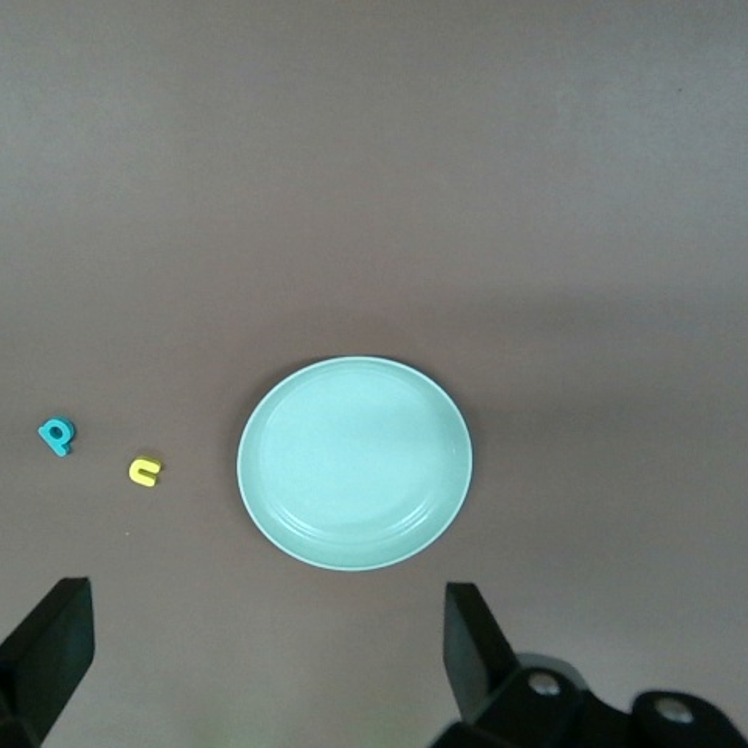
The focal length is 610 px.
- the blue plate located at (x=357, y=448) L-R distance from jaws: right: 0.05 m
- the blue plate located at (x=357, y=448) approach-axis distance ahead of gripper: 0.36 m
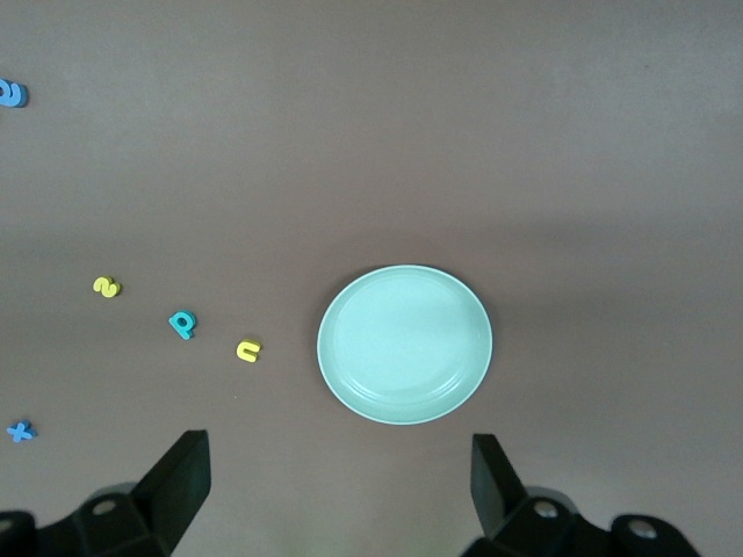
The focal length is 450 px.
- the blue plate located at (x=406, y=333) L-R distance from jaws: right: 0.05 m
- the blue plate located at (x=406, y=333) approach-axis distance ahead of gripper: 0.36 m
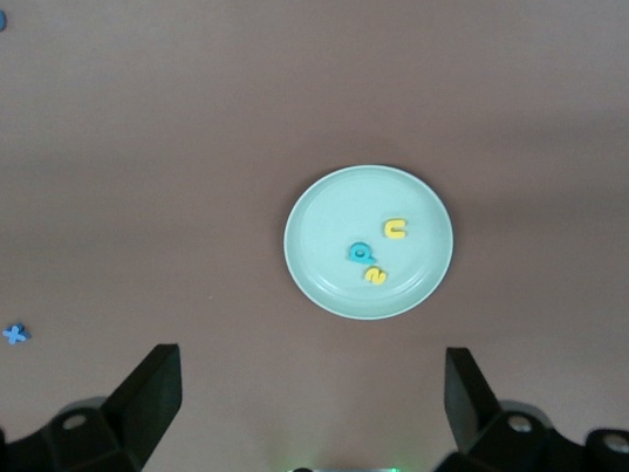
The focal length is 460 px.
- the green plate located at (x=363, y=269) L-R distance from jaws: right: 0.04 m
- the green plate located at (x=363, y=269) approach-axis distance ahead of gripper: 0.40 m
